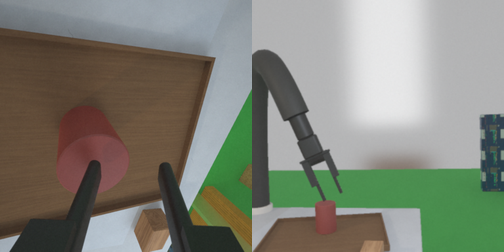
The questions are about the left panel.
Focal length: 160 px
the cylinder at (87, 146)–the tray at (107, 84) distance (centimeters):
9.0
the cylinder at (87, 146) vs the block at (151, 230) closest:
cylinder
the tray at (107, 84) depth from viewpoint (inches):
7.0
